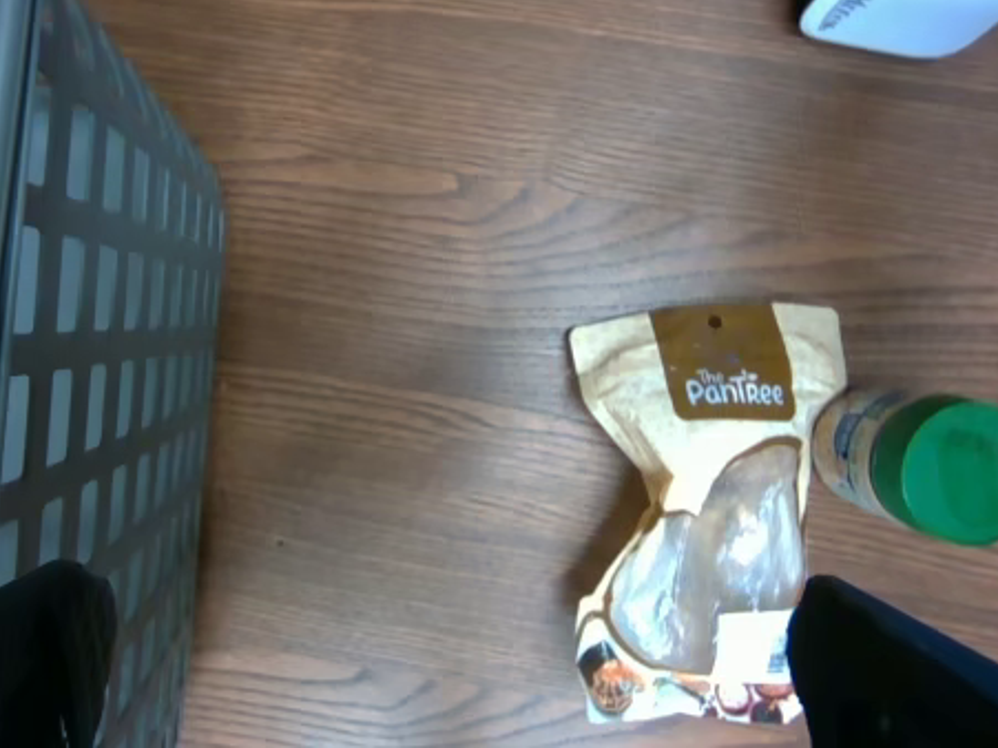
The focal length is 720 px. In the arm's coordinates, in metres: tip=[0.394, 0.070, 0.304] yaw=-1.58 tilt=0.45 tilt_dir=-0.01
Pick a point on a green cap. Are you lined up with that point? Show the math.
Green cap: at (961, 456)
Going straight down, the gripper lands at: (443, 407)
Gap right in the image ≈ 0.233 m
Gap up in the image ≈ -0.014 m
Image right, in the arm's axes = (cos(yaw), sin(yaw)) = (cos(-1.58), sin(-1.58)) = (-0.009, -1.000)
Image up, in the arm's axes = (-sin(yaw), cos(yaw)) = (1.000, -0.009)
Move = gap right * image right + gap up * image up = 0.233 * (-0.009, -1.000) + (-0.014) * (1.000, -0.009) = (-0.016, -0.233) m
Target = tip + move = (0.394, 0.070) + (-0.016, -0.233) = (0.378, -0.163) m
Distance to move = sqrt((-0.016)^2 + (-0.233)^2) = 0.234 m
Lined up (within 0.02 m)? 0.234 >= 0.02, so no
